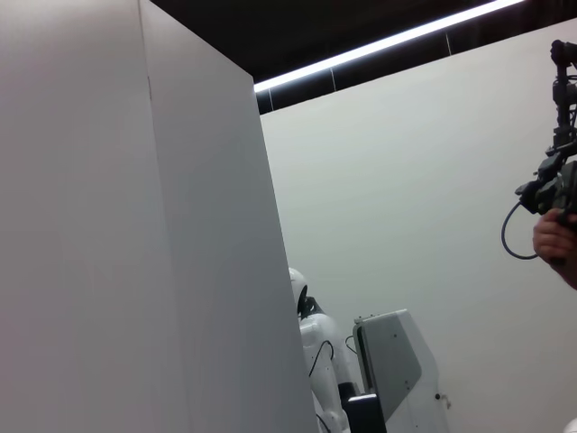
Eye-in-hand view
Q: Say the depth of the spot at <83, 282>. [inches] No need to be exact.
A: 27 inches.
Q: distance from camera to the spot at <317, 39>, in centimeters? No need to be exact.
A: 486 centimeters.
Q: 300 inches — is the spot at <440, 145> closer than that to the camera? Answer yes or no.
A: Yes.
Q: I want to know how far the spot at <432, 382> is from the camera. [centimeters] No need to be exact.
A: 207 centimeters.
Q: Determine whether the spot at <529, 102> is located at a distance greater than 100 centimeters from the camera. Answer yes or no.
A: Yes.
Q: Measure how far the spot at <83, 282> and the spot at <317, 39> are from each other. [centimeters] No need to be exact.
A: 453 centimeters.
